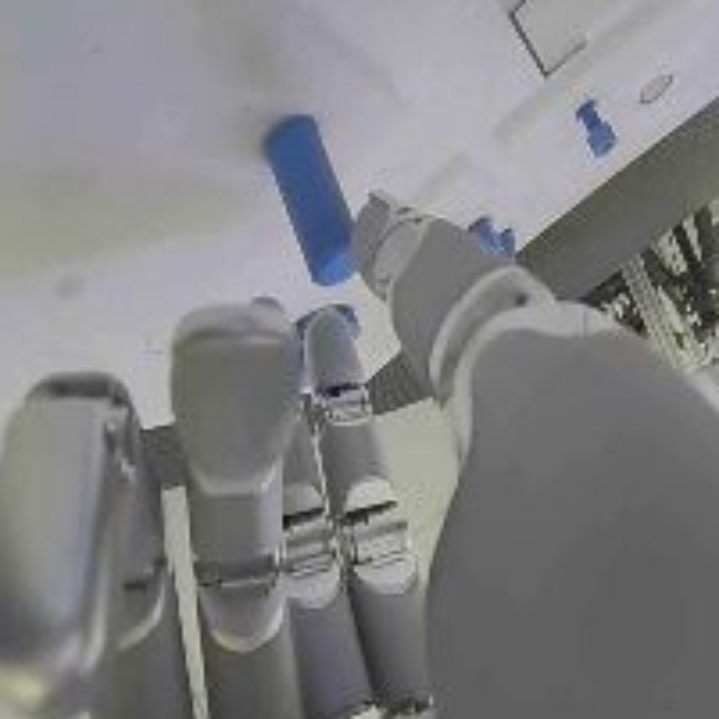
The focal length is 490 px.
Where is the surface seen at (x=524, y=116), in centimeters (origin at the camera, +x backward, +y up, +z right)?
(-18.9, 8.5, 6.7)

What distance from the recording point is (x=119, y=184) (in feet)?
0.416

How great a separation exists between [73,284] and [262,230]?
0.069 meters

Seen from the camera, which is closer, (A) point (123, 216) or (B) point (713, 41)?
(A) point (123, 216)

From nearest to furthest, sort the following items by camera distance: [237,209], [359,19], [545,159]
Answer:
[359,19]
[237,209]
[545,159]

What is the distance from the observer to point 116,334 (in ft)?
0.604

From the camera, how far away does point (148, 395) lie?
0.798 ft

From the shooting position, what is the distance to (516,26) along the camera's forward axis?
12.5 centimetres

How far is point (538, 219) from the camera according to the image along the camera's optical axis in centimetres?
30.0

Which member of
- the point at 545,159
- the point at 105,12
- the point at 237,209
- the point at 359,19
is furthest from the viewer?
the point at 545,159

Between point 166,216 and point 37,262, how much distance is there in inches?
1.62

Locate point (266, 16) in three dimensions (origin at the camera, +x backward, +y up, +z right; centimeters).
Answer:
(-10.7, 6.6, -2.5)

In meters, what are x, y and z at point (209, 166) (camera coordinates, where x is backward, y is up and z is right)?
(-0.140, 0.046, -0.046)

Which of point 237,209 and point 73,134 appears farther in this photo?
point 237,209

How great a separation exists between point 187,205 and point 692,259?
82.6cm

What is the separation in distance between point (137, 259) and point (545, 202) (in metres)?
0.231

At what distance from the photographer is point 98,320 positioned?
0.559 ft

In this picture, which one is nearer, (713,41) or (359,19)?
(359,19)

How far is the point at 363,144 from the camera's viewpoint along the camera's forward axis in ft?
0.541

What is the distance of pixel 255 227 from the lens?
0.576ft

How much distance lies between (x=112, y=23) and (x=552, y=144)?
0.202 m

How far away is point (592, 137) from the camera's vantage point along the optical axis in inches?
7.60

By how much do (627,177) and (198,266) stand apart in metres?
0.313
